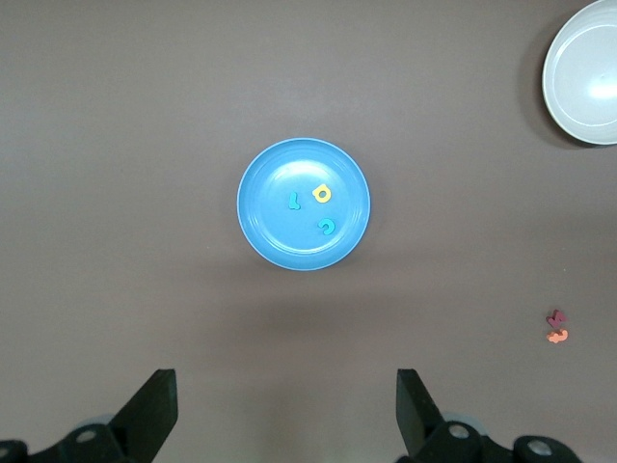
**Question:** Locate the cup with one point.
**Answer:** I can't spot any cup.

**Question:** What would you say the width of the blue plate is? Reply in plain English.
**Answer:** Somewhere near 7.8 in.

